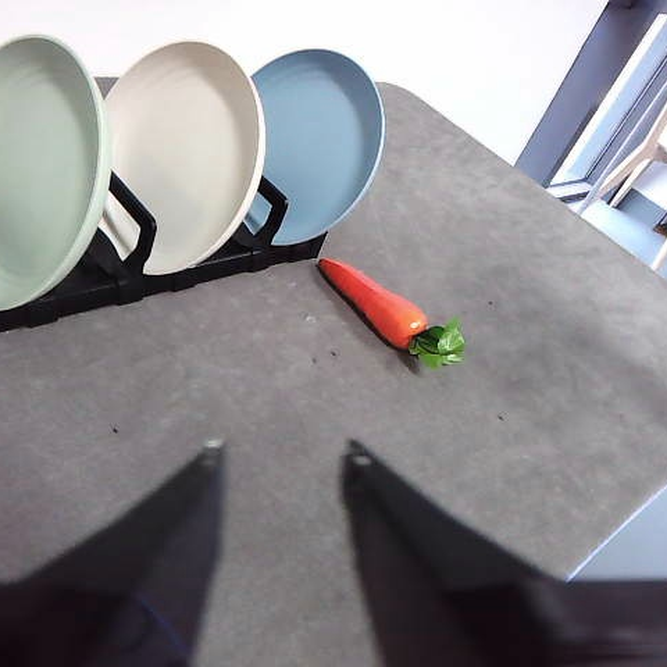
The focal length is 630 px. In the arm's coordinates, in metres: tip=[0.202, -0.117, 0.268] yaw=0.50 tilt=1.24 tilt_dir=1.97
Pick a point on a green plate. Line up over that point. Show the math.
Green plate: at (25, 168)
Going straight down, the gripper lands: below the image
Error right in the image ≈ -0.160 m
Error up in the image ≈ 0.368 m
Image right, in the arm's axes = (cos(yaw), sin(yaw)) = (cos(0.50), sin(0.50)) = (0.878, 0.479)
Image up, in the arm's axes = (-sin(yaw), cos(yaw)) = (-0.479, 0.878)
Move = error right · image right + error up · image up = -0.160 · (0.878, 0.479) + 0.368 · (-0.479, 0.878) = (-0.317, 0.246) m
Target = tip + move = (0.202, -0.117) + (-0.317, 0.246) = (-0.115, 0.129) m
Distance to move = √((-0.317)² + 0.246²) = 0.401 m
Lined up to begin with (within 0.02 m)? 0.401 ≥ 0.02, so no
